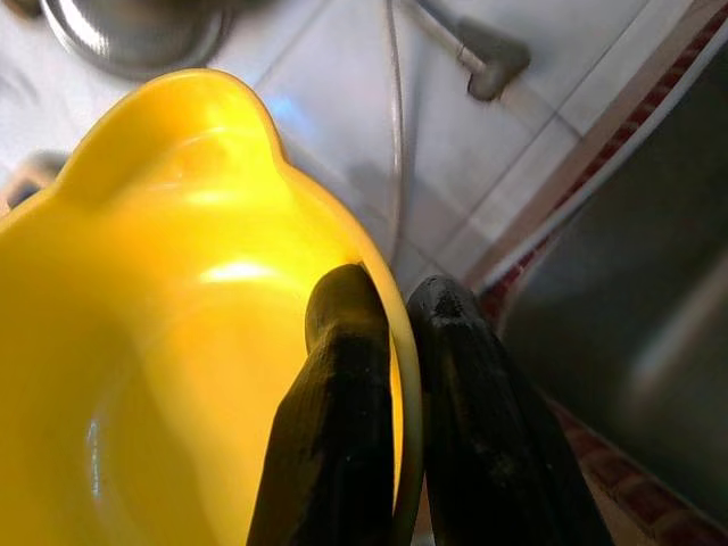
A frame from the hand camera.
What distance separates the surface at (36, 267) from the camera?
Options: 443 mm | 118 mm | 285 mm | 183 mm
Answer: 118 mm
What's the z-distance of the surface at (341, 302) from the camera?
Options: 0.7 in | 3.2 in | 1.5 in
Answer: 3.2 in
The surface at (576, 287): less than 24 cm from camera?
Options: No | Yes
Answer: No
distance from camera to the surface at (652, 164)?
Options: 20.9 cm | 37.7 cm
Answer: 37.7 cm
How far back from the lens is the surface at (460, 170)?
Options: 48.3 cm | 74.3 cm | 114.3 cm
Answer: 48.3 cm
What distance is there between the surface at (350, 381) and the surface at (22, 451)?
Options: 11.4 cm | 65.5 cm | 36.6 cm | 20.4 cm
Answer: 11.4 cm
